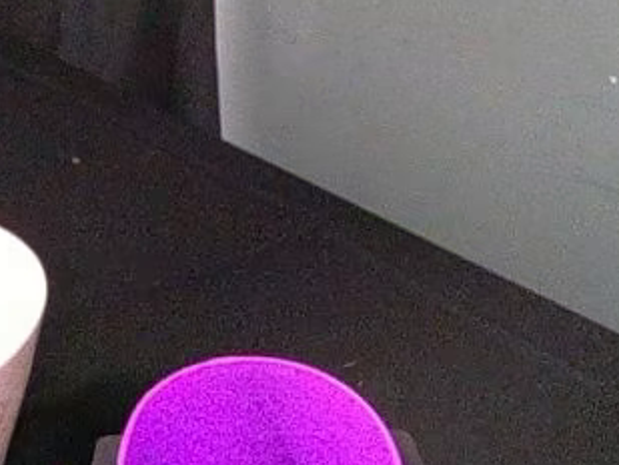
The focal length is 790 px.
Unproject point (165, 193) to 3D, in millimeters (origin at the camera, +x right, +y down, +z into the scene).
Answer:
(-91, -24, 487)

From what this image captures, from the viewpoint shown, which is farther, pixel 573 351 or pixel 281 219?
pixel 281 219

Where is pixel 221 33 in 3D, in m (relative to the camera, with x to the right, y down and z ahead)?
(-0.115, -0.260, 1.008)

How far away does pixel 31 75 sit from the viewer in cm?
68.1

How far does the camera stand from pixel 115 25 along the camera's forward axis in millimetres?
935

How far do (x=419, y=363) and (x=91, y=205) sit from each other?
0.715 feet

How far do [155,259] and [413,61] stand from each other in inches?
18.44

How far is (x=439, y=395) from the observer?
35.4 centimetres

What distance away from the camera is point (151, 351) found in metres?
0.357

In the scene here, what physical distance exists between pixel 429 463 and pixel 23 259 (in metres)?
0.175

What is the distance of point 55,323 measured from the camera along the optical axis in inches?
14.31

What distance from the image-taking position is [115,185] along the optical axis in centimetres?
49.0

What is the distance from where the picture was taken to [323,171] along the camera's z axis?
0.950m

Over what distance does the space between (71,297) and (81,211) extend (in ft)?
0.291

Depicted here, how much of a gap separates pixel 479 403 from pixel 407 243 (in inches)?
4.69

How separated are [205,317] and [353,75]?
0.539m

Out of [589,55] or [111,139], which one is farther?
[589,55]

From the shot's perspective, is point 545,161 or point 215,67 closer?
point 545,161

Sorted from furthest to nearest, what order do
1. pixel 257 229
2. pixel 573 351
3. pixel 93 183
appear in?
pixel 93 183 > pixel 257 229 > pixel 573 351

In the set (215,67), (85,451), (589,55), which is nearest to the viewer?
(85,451)

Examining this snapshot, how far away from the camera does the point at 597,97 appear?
68.9cm

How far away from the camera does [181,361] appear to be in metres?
0.357

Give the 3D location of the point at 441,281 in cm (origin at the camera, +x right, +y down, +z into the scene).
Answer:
(6.6, 2.5, 42.1)
